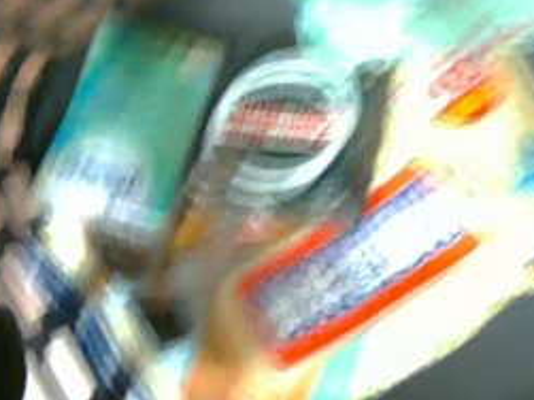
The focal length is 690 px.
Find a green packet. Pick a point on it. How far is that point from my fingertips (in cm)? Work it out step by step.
Where the fingertips would meet: at (342, 350), depth: about 9.5 cm
Green packet: at (111, 171), depth: about 26.3 cm
Ahead = object depth - fingertip depth = 26.3 - 9.5 = 16.8 cm
Right of the fingertips: about -9.0 cm
Down from the fingertips: about -0.9 cm
Total distance = sqrt(ahead^2 + right^2 + down^2) = sqrt(16.8^2 + (-9.0)^2 + (-0.9)^2) = 19.1 cm
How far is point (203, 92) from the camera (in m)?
0.28
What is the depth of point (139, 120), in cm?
27.1
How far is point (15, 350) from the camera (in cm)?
9.6
